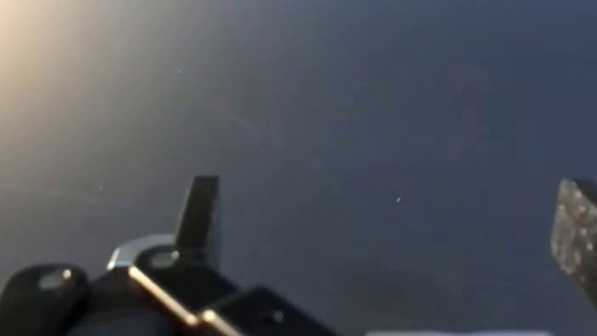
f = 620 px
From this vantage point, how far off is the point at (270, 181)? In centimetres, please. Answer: Estimated at 48 centimetres.
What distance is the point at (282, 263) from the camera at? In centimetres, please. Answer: About 50 centimetres from the camera.
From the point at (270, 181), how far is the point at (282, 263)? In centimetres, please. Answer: Looks like 7 centimetres.
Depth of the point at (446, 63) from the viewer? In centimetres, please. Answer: About 44 centimetres.
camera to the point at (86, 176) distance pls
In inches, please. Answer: Approximately 20 inches.
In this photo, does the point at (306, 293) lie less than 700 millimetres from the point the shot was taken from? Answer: Yes
